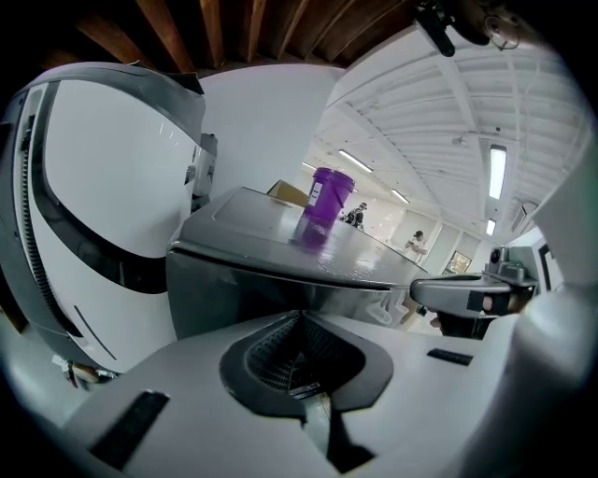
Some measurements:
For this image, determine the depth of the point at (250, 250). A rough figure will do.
10 centimetres.
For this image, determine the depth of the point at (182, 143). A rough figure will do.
22 centimetres.
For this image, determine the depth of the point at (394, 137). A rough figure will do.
198 centimetres.
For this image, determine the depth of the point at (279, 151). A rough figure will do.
124 centimetres.
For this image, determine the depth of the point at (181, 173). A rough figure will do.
27 centimetres.
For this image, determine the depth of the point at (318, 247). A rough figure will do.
16 centimetres.
